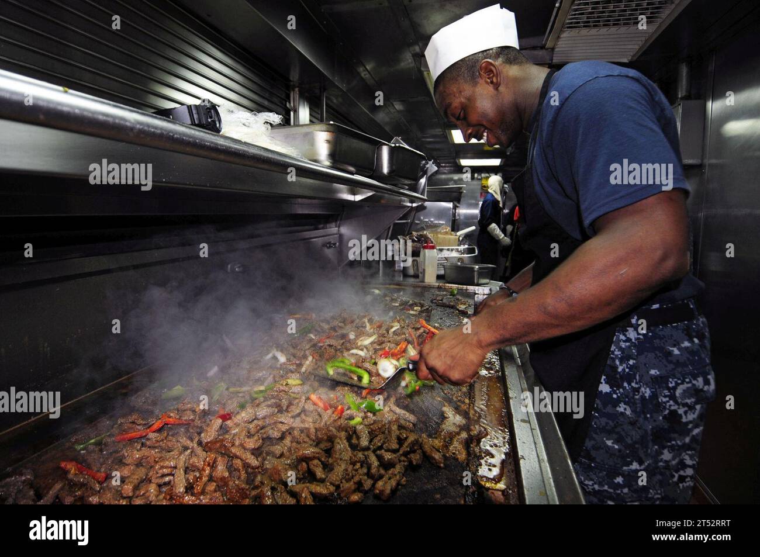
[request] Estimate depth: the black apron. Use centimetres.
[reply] 80.4cm
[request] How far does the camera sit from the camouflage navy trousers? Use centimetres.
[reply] 74.4cm
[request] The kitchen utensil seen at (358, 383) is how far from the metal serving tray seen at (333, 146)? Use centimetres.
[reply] 55.0cm
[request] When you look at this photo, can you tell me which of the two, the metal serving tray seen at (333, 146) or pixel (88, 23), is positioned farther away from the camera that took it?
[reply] the metal serving tray seen at (333, 146)
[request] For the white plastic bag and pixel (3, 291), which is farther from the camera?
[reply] the white plastic bag
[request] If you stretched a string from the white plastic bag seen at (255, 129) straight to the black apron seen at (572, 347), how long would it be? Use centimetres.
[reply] 77.3cm
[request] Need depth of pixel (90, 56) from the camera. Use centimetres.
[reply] 75.0cm
